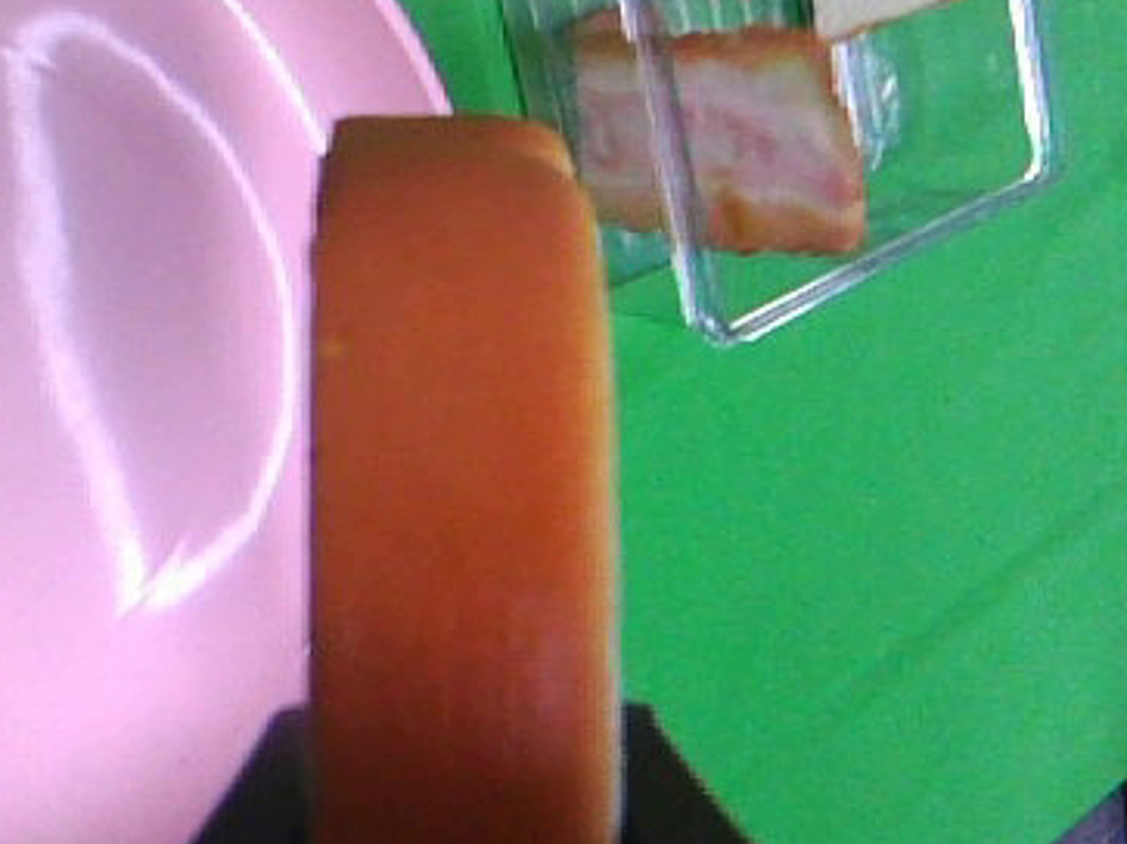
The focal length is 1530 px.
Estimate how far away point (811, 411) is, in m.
0.425
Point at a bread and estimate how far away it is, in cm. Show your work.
Location: (464, 684)
Opposite edges: (315, 670), (613, 670)
Apparent size = 613 − 315 = 298 px
Actual size ≈ 1.7 cm
Distance from the camera = focal length × actual size ÷ apparent size = 1530 × 1.7 ÷ 298 = 8.7 cm
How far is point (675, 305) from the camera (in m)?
0.362
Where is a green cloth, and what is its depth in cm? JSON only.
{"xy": [967, 529], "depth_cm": 47.2}
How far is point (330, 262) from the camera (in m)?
0.088
